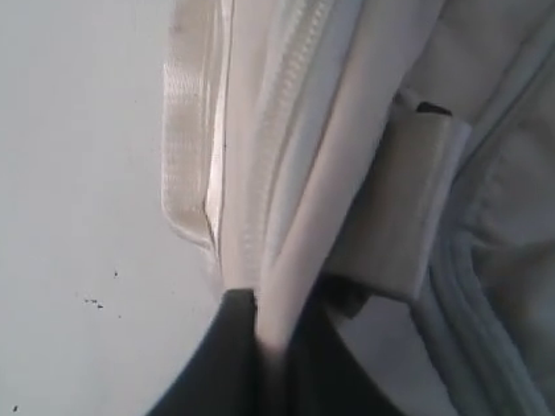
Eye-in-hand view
Is the distance from the camera to point (38, 128) smaller than the distance from the camera to point (214, 394)? Return a boolean.
false
Tell me how far into the scene point (128, 86) sits, measured from the camera. Use inches.
12.3
how far between point (156, 20) and point (93, 41)
Use inches.
1.3
What's the 3D distance point (53, 57) to point (38, 128) (inches)?
1.4
Could you tell me how far apart point (143, 304) and point (214, 394) really are (inches)?
8.7
